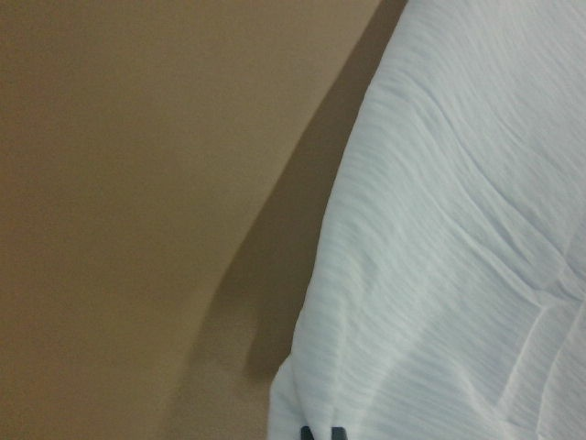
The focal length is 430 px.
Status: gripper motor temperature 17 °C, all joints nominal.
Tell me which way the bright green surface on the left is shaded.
The surface on the left is brown, not bright green, and it is darker beside the cloth.

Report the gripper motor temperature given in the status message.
17 °C

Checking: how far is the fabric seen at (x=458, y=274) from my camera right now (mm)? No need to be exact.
209

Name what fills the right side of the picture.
A white, wrinkled cloth

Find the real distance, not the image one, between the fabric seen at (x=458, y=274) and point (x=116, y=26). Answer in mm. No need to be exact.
185

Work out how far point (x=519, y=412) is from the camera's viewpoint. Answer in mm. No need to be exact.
220

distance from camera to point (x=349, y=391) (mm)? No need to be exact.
186

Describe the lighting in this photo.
The lighting is dim, with a soft shadow falling across the brown surface.

